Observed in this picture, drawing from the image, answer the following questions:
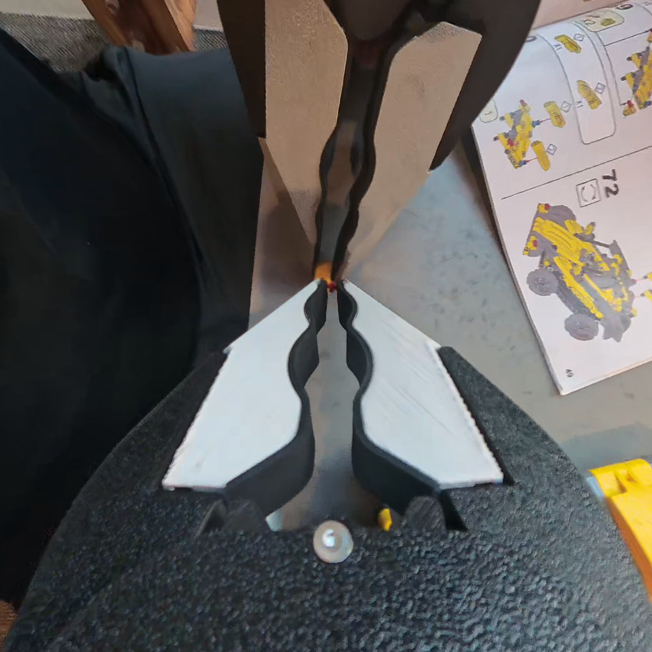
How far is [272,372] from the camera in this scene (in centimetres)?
8.9

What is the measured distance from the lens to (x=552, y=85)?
0.16 metres

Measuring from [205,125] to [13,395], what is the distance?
0.755 feet

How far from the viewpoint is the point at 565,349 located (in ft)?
0.55

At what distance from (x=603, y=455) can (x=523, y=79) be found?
187mm

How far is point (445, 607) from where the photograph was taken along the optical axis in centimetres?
4.5

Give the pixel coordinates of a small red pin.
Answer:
[331, 286]

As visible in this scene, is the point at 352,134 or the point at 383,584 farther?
the point at 352,134

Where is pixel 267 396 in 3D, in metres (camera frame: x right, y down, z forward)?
(-0.014, 0.016, 0.082)

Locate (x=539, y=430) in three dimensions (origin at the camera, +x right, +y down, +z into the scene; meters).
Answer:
(0.046, 0.022, 0.073)

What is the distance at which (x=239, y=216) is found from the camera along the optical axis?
0.902ft

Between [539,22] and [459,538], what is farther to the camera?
[539,22]

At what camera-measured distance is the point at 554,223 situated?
0.17m

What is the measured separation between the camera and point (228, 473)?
6.6 centimetres

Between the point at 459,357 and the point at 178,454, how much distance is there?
7.2 cm

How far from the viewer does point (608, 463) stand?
0.17 m

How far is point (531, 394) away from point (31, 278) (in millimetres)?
232
